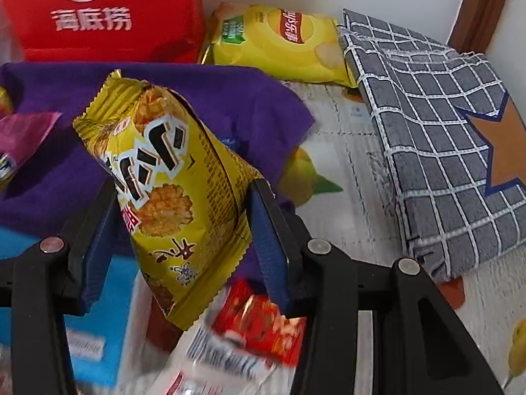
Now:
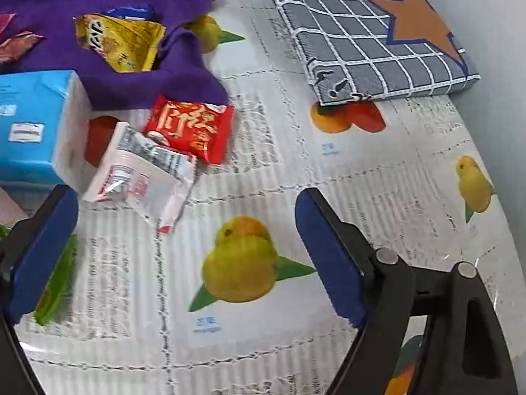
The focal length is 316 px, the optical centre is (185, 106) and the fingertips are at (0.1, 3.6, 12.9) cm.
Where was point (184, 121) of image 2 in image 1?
[268, 323]
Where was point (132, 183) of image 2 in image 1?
out of view
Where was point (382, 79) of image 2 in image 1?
[476, 251]
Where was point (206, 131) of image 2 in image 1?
[289, 336]
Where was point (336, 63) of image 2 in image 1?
[438, 238]
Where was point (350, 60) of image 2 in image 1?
[451, 229]
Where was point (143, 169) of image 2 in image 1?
[215, 379]
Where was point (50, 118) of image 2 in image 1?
[114, 334]
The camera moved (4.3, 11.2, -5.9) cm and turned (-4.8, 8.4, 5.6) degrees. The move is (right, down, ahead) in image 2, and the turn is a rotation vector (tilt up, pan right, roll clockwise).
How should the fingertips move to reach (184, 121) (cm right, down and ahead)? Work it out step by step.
Match in image 1: (268, 323)
Lens distortion: too large to triangulate
Depth ≈ 24.2 cm
Right of the camera = (x − centre x) × depth ÷ focal length = (184 − 185) × 24.2 ÷ 316 = -0.1 cm
Down from the camera = (y − centre y) × depth ÷ focal length = (121 − 106) × 24.2 ÷ 316 = 1.1 cm
Offset = (right, down, depth) − fingertips = (-0.1, 1.1, 24.2) − (0.1, 3.6, 12.9) = (-0.2, -2.5, 11.3) cm
Between the fingers? no
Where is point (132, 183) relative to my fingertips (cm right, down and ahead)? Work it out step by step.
Match in image 1: out of view, so can't triangulate
Depth ≈ 20.6 cm
Right of the camera ≈ -3.6 cm
Down from the camera ≈ 5.2 cm
Offset = (right, down, depth) − fingertips = (-3.6, 5.2, 20.6) − (0.1, 3.6, 12.9) = (-3.7, 1.6, 7.7) cm
Between the fingers? no
